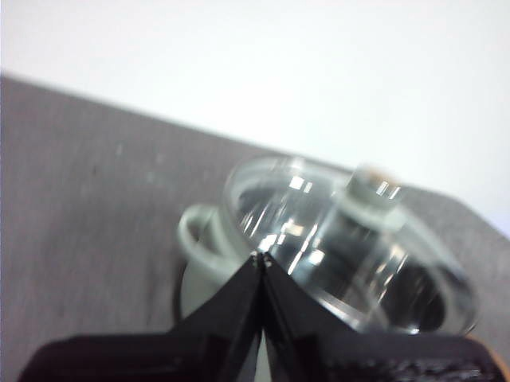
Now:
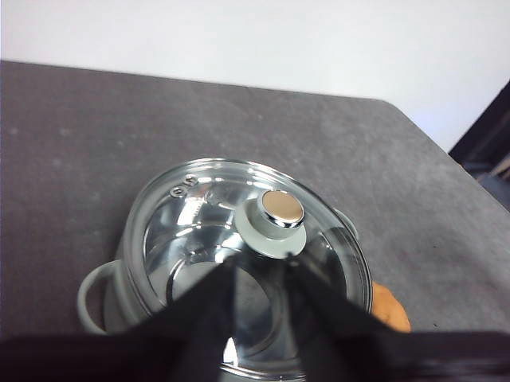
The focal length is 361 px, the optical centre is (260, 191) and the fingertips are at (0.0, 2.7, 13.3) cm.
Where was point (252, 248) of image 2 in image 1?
[351, 218]
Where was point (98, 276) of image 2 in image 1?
[196, 218]
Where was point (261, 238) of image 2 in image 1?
[362, 205]
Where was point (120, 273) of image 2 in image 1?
[218, 218]
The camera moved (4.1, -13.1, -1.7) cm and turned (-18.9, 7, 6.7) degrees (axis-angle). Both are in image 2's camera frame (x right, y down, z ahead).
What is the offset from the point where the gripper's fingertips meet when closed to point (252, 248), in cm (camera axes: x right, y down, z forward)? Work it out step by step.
In image 1: (351, 218)
Lens distortion: small
Without the rotation = (351, 218) rotated by (18.9, -7, -6.7) degrees = (303, 89)
Parallax in y = 89 − 248 = -159 px
Pixels from centre = 89 − 191 = -102 px
Depth = (focal length × move down − pixels from centre × move ahead) / parallax = (361 × (-13.1) − (-102) × (-1.7)) / (-159) = (-4729.1 − 173.4) / (-159) = -4902.5 / (-159) = 30.8 cm
Right of the camera = (x − centre x) × depth / focal length = (252 − 260) × 30.8 / 361 = -0.7 cm
Down from the camera = (y − centre y) × depth / focal length = (248 − 191) × 30.8 / 361 = 4.9 cm
Offset = (right, down, depth) − fingertips = (-0.7, 4.9, 30.8) − (0.0, 2.7, 13.3) = (-0.7, 2.2, 17.5) cm
Between the fingers? no
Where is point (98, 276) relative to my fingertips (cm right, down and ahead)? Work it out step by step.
In image 1: (196, 218)
Lens distortion: small
Without the rotation = (196, 218) rotated by (18.9, -7, -6.7) degrees = (143, 107)
Parallax in y = 107 − 276 = -169 px
Pixels from centre = 107 − 191 = -84 px
Depth = (focal length × move down − pixels from centre × move ahead) / parallax = (361 × (-13.1) − (-84) × (-1.7)) / (-169) = (-4729.1 − 142.8) / (-169) = -4871.9 / (-169) = 28.8 cm
Right of the camera = (x − centre x) × depth / focal length = (98 − 260) × 28.8 / 361 = -12.9 cm
Down from the camera = (y − centre y) × depth / focal length = (276 − 191) × 28.8 / 361 = 6.8 cm
Offset = (right, down, depth) − fingertips = (-12.9, 6.8, 28.8) − (0.0, 2.7, 13.3) = (-12.9, 4.1, 15.5) cm
Between the fingers? no
